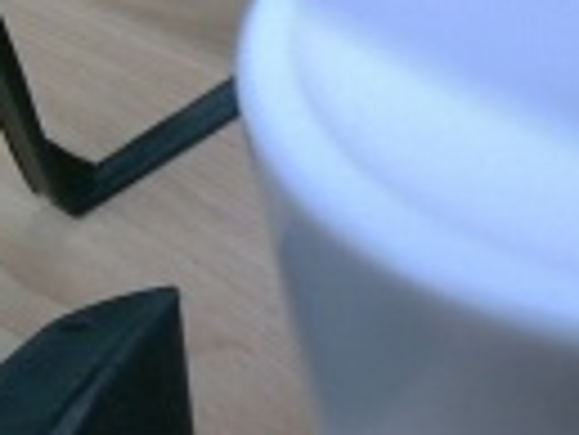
Looking at this photo, what's the depth of the spot at column 177, row 100?
(A) 24.9 inches
(B) 12.4 inches
(C) 100.4 inches
(D) 50.0 inches
(B)
depth from camera for the spot at column 109, row 172
(A) 5.8 inches
(B) 3.0 inches
(C) 1.5 inches
(D) 11.3 inches
(D)
What is the direct line distance between the spot at column 47, row 213 and the spot at column 204, row 248?
(A) 0.4 inches
(B) 1.9 inches
(C) 1.1 inches
(D) 0.7 inches
(B)
Is the spot at column 47, row 213 out past 20 inches from the camera?
(A) Yes
(B) No
(B)
Tell me the distance between the spot at column 83, row 195 and the spot at column 177, row 100.
(A) 5.1 inches
(B) 2.0 inches
(C) 3.2 inches
(B)
Next, the distance between the spot at column 109, row 172 and the spot at column 127, row 145.
0.5 inches.
How much distance separates the camera from the spot at column 127, row 145?
(A) 11.7 inches
(B) 21.7 inches
(A)
How far does the camera sit from the spot at column 150, row 275?
(A) 10.2 inches
(B) 5.3 inches
(A)
